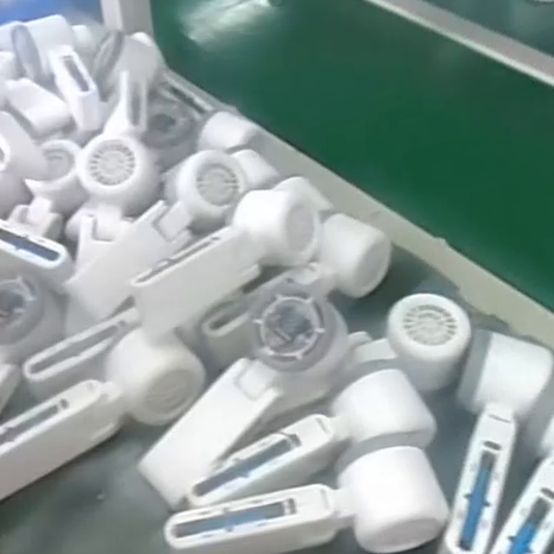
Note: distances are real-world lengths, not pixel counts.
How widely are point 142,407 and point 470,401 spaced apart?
22.0 cm

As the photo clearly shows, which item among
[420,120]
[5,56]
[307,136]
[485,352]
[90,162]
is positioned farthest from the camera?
[307,136]

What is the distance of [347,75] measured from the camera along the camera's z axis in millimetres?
1073

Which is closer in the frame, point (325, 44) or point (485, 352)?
point (485, 352)

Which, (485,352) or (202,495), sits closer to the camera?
(202,495)

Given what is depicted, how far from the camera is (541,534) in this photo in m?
0.441

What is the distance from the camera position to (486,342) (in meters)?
0.514

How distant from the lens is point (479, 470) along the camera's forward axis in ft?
1.526

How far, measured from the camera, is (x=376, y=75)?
1045 millimetres

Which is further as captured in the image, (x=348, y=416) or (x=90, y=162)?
(x=90, y=162)

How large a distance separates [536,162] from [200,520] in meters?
0.677

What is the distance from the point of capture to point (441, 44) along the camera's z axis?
0.952 meters

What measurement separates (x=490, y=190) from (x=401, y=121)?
0.159 metres

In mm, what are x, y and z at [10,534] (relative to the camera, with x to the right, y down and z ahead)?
(-168, 162, 461)

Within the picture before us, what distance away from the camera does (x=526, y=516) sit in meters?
0.450

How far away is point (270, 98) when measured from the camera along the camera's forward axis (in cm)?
115.9

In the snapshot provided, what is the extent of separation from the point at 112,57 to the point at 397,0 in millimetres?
459

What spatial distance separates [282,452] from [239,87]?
828 millimetres

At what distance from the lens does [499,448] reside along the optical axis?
1.547 ft

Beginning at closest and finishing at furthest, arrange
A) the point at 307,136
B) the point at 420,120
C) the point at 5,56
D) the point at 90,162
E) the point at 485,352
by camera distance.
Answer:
1. the point at 485,352
2. the point at 90,162
3. the point at 5,56
4. the point at 420,120
5. the point at 307,136

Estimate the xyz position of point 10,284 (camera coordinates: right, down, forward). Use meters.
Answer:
(-0.194, 0.006, 0.528)

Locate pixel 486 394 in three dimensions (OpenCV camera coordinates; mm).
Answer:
(139, 78, 505)

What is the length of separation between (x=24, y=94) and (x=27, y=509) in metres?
0.388
